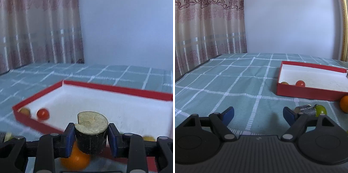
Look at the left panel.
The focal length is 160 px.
**The dark cylindrical fruit chunk at (91, 134): how wide?**
1.0 inches

**Whats the length of the dark cylindrical fruit chunk at (91, 134)**
1.4 inches

**What's the as-the-crow-flies distance from the orange at (75, 159) to the red tomato at (43, 114)?**
5.9 inches

